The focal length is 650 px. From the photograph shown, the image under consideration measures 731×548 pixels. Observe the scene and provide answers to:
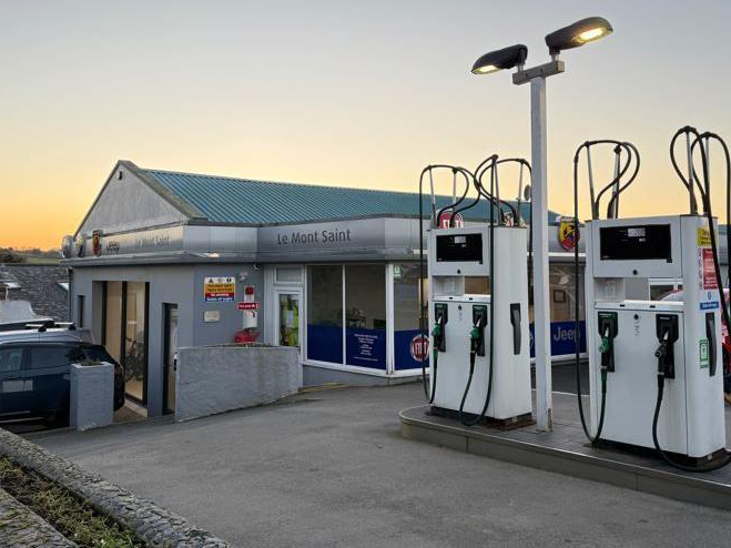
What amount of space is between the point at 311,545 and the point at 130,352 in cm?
1543

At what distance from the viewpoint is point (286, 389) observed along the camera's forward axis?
12627 millimetres

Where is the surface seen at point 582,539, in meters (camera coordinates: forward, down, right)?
(4.77, 1.92, 1.56)

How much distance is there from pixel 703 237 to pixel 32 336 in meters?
11.7

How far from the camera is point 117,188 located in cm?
2002

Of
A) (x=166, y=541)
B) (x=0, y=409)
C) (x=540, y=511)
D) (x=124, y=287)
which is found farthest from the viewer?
(x=124, y=287)

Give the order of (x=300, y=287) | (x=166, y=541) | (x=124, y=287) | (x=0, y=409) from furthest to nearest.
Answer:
(x=124, y=287) > (x=300, y=287) > (x=0, y=409) > (x=166, y=541)

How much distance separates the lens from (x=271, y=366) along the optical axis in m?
12.5

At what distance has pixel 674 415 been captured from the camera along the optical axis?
18.9 ft

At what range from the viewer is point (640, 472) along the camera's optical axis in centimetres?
578

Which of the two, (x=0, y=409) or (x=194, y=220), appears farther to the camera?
(x=194, y=220)

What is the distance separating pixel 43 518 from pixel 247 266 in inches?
426

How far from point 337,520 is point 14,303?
26.9 metres

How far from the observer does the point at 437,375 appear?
25.8ft

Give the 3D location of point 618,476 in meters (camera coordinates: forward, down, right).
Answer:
(5.94, 1.81, 2.26)

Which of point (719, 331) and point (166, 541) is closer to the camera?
point (166, 541)

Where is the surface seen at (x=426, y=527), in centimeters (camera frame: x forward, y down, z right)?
(505, 195, 47)

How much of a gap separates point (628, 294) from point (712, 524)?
12287mm

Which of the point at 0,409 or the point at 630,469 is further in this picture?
the point at 0,409

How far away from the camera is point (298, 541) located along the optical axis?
480cm

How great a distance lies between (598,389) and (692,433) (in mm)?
923

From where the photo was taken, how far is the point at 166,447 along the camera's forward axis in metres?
8.62

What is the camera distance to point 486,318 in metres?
7.30
